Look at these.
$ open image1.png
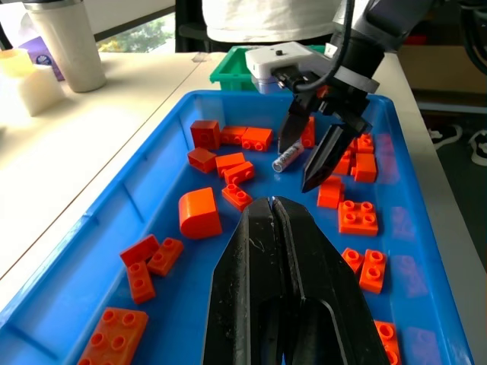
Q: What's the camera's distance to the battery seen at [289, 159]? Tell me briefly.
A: Somewhere near 33 cm.
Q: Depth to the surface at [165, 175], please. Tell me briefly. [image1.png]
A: It's about 31 cm away.
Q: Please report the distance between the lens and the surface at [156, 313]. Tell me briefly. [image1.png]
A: That's 21 cm.
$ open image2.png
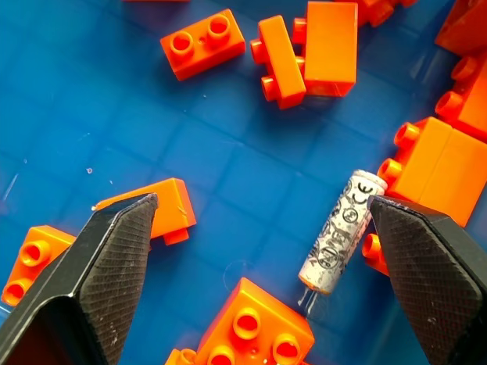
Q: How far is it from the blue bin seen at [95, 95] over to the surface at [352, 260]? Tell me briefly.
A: Close to 14 cm.
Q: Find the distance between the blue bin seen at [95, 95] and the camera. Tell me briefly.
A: About 14 cm.
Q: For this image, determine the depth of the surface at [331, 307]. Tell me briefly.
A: The depth is 13 cm.
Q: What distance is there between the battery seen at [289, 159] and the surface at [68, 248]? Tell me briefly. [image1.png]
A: Roughly 22 cm in a straight line.
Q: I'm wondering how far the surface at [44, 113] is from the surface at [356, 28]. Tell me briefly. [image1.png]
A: My estimate is 54 cm.
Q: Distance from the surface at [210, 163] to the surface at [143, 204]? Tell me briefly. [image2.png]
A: 5 cm or so.
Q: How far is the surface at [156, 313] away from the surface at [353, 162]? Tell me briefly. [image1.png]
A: ~23 cm
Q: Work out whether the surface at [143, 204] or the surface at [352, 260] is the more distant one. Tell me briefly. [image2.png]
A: My answer is the surface at [352, 260].
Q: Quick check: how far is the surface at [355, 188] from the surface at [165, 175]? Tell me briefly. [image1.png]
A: Roughly 19 cm in a straight line.
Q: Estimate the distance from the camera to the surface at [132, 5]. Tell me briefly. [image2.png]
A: The camera is 14 cm from the surface at [132, 5].
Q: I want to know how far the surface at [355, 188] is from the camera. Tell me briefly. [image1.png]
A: It's 29 cm away.
